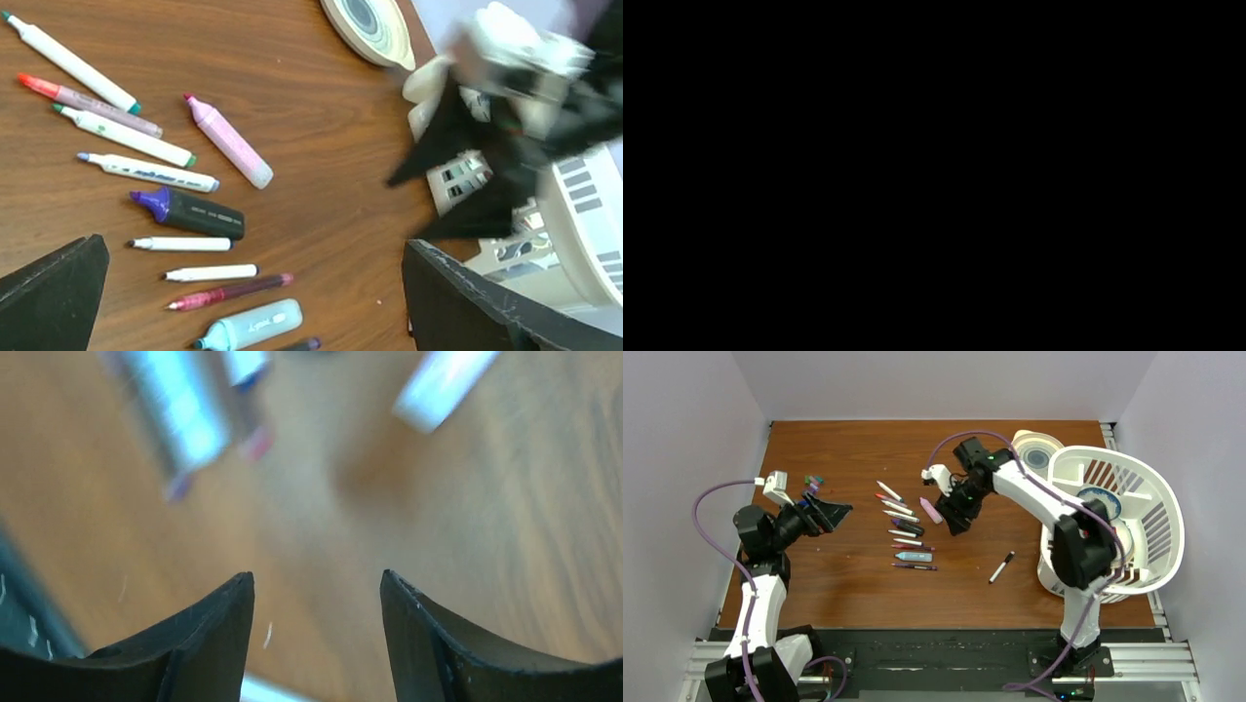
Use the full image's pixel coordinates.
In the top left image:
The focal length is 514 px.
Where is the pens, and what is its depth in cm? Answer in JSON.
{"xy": [129, 140], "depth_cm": 36.9}
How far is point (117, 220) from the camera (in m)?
0.345
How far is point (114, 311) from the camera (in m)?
0.318
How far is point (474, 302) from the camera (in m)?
0.096
